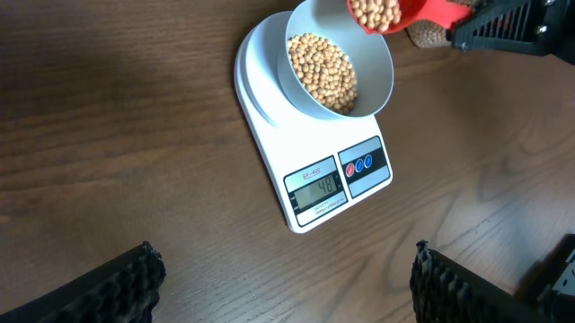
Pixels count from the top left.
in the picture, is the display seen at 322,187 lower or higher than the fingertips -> higher
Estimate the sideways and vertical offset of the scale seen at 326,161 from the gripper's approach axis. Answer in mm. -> right 40 mm, then down 67 mm
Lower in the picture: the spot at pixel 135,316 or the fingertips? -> the spot at pixel 135,316
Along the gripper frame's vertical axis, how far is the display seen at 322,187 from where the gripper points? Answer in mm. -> down 90 mm
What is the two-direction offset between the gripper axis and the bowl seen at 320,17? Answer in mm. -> right 31 mm, then up 74 mm
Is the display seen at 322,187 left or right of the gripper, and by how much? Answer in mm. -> right 35 mm
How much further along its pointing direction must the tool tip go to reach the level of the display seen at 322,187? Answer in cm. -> approx. 19.7 cm
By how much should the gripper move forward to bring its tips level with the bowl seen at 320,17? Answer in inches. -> approx. 10.1 in
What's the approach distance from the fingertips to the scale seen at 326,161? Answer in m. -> approx. 0.214 m
